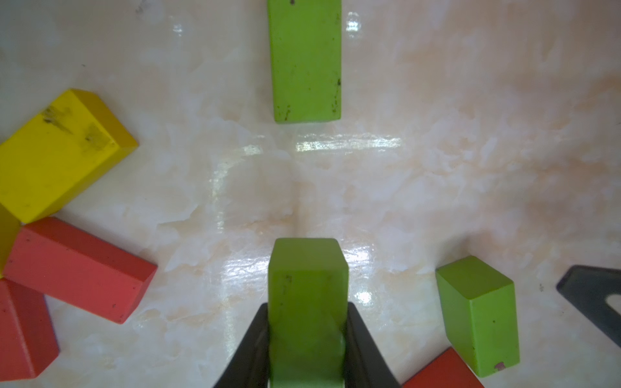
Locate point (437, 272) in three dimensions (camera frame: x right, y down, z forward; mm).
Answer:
(90, 53, 150)

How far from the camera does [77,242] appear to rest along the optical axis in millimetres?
115

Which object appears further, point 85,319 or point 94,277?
point 85,319

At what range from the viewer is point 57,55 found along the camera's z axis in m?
0.103

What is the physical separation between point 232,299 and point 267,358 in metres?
0.072

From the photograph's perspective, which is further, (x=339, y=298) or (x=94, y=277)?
(x=94, y=277)

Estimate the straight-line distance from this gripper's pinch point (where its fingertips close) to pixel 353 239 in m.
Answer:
0.058

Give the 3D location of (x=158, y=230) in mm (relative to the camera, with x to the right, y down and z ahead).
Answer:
(-86, 22, 127)

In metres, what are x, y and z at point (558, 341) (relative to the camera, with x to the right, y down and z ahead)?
(0.212, 0.120, 0.183)

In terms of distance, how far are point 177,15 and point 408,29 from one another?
0.117 metres

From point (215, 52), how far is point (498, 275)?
200 mm

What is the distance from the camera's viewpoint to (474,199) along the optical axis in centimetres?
14.3

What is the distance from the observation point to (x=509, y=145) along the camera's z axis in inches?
5.41

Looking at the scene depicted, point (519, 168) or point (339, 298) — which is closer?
point (339, 298)

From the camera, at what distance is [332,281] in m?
0.075

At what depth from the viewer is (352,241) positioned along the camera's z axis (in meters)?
0.141

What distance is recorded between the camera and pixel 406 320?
16.1cm

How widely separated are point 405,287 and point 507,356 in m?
0.069

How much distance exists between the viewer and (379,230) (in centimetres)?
14.1

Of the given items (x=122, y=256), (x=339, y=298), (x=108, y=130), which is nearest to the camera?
(x=339, y=298)

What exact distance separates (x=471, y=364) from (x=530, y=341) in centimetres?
8.6

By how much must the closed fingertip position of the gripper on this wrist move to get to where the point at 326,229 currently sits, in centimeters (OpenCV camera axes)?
(1.2, -2.7, 4.2)

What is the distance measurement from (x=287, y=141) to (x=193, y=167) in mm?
54

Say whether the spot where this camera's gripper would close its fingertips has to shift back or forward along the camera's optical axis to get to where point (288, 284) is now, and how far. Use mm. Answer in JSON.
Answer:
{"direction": "back", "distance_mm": 21}

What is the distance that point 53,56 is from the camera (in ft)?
0.339

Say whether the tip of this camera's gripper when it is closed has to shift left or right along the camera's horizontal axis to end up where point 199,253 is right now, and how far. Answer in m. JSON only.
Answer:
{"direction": "left", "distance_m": 0.066}

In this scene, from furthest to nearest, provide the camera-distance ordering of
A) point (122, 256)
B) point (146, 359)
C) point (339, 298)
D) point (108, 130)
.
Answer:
point (146, 359) > point (122, 256) > point (108, 130) > point (339, 298)
